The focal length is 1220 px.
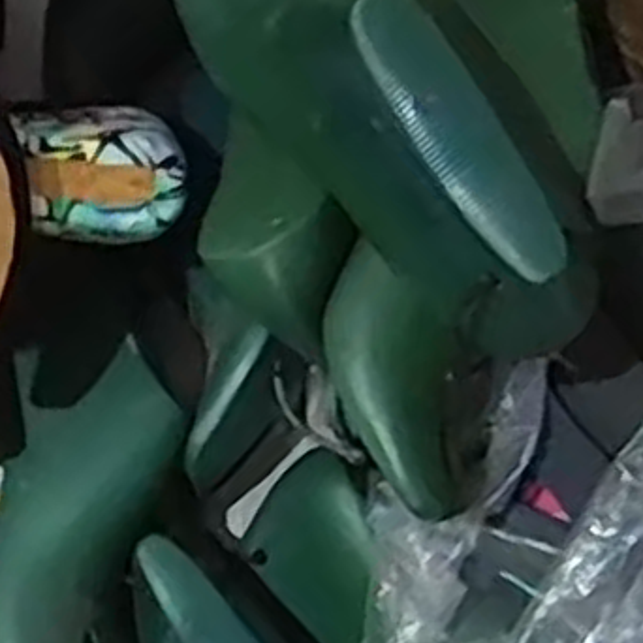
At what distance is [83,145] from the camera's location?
0.461 m

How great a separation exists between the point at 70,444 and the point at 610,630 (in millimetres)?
224

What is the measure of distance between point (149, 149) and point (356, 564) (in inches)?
7.45

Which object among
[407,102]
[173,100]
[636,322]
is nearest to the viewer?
[407,102]

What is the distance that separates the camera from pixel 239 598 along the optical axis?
1.632 ft

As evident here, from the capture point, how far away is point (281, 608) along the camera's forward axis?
520 mm

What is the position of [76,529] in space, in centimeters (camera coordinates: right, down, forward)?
(-9.8, 8.3, 47.7)

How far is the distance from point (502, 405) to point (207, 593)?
13.8 centimetres

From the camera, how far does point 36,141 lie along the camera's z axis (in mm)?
454

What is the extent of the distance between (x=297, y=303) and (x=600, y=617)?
16.6 cm

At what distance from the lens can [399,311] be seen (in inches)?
17.03

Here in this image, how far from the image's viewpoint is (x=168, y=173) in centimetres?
47.0

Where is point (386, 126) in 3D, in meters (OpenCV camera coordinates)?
(0.020, -0.060, 0.389)

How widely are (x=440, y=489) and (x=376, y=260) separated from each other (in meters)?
0.086

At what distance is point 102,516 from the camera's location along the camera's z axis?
0.483 metres

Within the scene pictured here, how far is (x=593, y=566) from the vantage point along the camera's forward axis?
1.538 feet

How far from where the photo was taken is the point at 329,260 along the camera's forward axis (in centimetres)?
45.7

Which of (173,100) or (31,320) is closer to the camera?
(31,320)

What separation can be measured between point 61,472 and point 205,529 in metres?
0.076

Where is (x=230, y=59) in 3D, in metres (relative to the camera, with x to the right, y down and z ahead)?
(-0.035, -0.098, 0.466)

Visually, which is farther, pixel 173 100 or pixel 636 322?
pixel 173 100

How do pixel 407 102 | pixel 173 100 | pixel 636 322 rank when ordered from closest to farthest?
pixel 407 102 < pixel 636 322 < pixel 173 100
